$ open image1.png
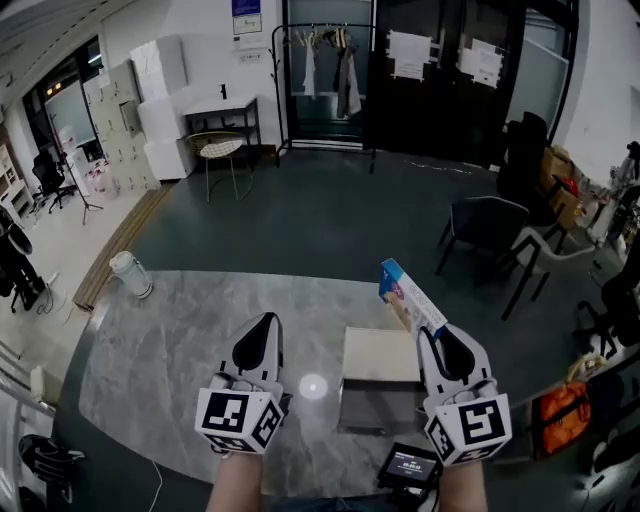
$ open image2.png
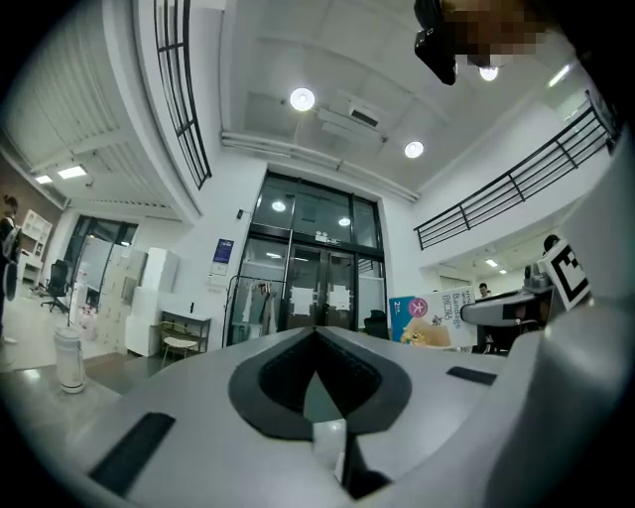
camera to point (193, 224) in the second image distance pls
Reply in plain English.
Maybe 2.30 m.

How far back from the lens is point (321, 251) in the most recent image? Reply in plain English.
3.30 m or so.

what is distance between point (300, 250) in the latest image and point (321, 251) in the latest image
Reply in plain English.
Roughly 0.49 m in a straight line.

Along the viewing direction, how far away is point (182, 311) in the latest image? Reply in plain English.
1.85 m, roughly.

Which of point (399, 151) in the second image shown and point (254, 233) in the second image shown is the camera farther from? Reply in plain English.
Point (399, 151) in the second image shown lies farther out.

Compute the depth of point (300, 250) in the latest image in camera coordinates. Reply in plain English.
Approximately 3.15 m.

